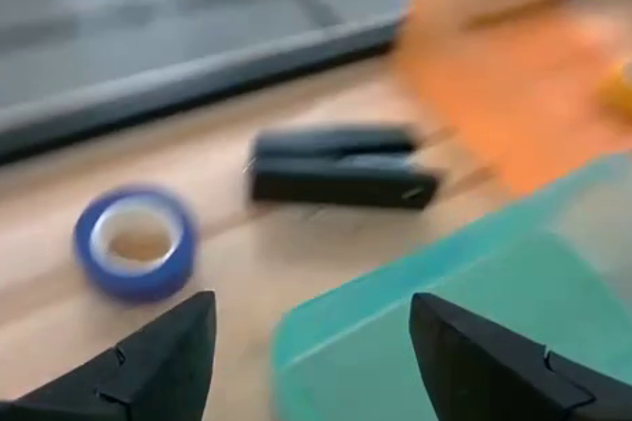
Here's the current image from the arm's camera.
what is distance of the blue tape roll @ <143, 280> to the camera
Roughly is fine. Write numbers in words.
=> nine inches
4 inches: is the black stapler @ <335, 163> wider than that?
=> no
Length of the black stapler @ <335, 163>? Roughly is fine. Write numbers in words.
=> four inches
